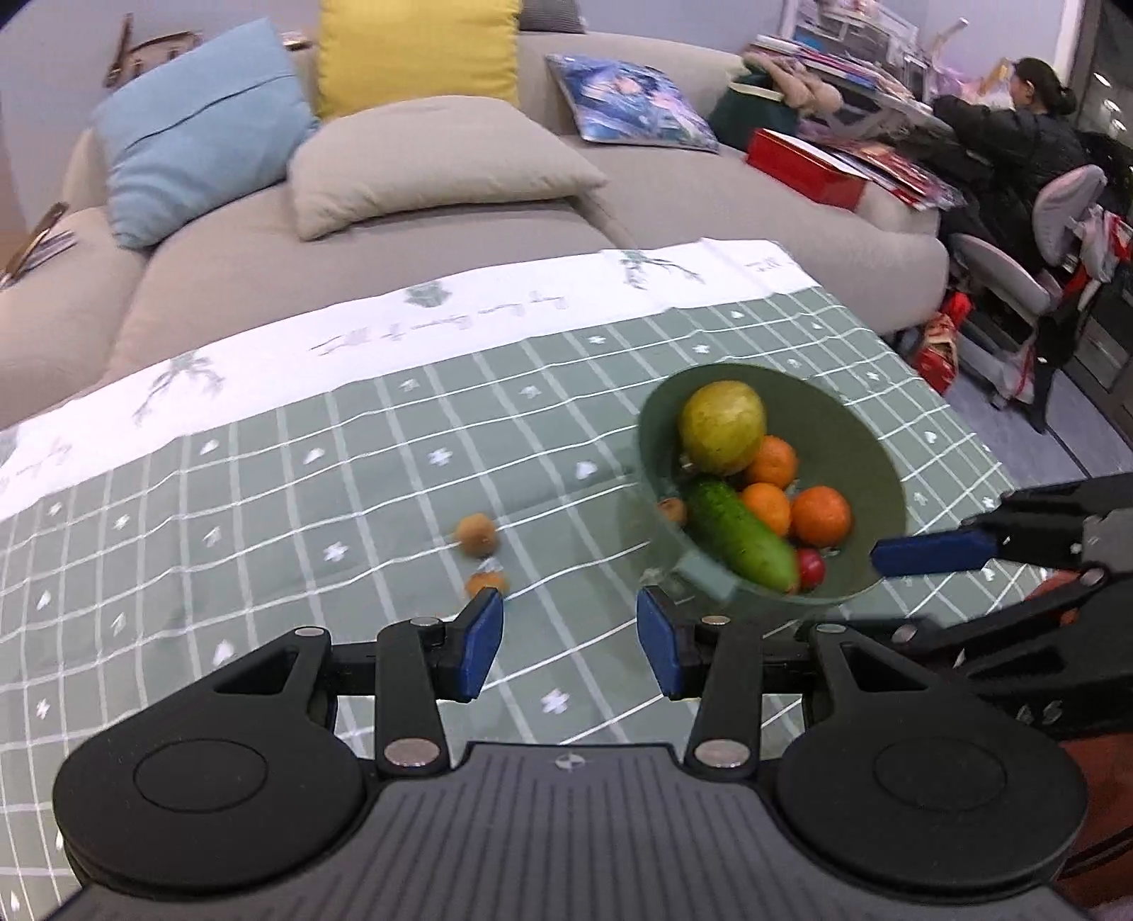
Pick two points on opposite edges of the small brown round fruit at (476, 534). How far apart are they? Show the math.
Physical size ≈ 2.9 cm
Edge pixels: (465, 516), (489, 554)
Size in pixels = √((489 − 465)² + (554 − 516)²) = 45 px
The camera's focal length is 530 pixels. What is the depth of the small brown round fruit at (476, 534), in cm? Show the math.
Distance = focal length × physical size ÷ size in pixels = 530 × 2.9 ÷ 45 = 34.2 cm
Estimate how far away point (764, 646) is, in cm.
9.6
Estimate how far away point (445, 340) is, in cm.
49.6
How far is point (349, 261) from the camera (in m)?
0.580
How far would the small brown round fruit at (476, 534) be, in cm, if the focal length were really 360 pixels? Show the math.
Distance = focal length × physical size ÷ size in pixels = 360 × 2.9 ÷ 45 = 23.2 cm
